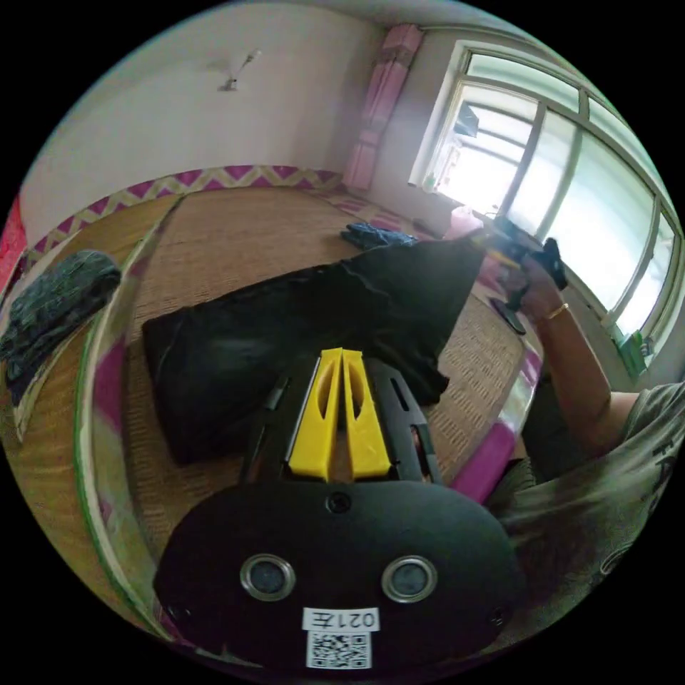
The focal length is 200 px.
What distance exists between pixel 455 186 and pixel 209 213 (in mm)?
1758

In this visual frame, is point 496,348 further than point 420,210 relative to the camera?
No

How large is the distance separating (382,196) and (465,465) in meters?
2.10

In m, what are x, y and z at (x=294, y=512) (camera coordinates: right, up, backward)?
(-0.014, -0.044, -0.043)

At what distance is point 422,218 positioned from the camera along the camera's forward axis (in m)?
1.41

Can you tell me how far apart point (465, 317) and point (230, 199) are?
4.503ft

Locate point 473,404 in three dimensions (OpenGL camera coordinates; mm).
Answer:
(228, -99, -310)

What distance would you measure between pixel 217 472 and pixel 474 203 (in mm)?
1989

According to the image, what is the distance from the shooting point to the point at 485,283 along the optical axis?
0.83 m

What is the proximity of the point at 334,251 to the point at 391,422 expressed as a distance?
608mm

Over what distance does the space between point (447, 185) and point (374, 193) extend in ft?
2.32

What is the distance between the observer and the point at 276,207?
874 millimetres

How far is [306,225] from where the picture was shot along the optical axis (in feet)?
2.36

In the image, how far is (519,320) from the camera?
0.61 metres

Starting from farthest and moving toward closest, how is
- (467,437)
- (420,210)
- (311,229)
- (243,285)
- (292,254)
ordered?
1. (420,210)
2. (311,229)
3. (292,254)
4. (243,285)
5. (467,437)

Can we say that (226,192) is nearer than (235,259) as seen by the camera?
No

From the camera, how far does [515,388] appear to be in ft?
1.20

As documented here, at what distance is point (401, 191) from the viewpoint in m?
1.43

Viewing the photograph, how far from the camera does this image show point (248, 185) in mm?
1390

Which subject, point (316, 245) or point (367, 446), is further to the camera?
point (316, 245)

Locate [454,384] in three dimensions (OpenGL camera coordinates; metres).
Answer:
(0.197, -0.065, -0.333)

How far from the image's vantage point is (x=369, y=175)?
1531mm

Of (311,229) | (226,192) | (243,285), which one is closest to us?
(243,285)
